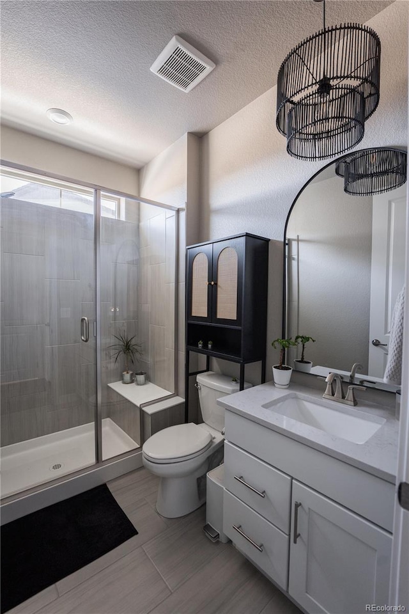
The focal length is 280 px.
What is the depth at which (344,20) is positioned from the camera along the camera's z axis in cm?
139

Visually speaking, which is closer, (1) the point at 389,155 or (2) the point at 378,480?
(2) the point at 378,480

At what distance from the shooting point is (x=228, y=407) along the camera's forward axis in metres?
1.37

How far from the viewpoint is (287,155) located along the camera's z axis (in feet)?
5.68

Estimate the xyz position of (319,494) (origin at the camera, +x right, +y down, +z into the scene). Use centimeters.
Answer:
(42, 69, 101)

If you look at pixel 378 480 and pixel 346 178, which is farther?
pixel 346 178

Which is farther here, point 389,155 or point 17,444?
point 17,444

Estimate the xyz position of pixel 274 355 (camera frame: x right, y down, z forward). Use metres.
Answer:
(0.46, 0.32, 1.82)

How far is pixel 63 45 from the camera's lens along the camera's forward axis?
1516mm

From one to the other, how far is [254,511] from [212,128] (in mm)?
2624

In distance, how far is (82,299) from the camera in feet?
6.77

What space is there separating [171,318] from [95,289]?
2.29 ft

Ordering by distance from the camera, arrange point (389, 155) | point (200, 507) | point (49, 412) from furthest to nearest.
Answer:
point (49, 412) → point (200, 507) → point (389, 155)

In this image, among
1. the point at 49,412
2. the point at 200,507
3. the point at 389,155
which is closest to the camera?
the point at 389,155

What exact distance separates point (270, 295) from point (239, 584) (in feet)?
4.98

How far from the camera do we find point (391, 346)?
3.70ft

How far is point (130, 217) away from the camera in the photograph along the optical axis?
2271 millimetres

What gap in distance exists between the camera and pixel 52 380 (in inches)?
83.4

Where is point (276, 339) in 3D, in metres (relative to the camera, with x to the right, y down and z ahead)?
(0.45, 0.21, 1.73)

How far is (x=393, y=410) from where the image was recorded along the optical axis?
129cm

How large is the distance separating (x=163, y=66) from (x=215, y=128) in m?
0.72

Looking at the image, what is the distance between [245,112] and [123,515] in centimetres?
283

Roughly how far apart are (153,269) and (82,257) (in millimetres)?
605
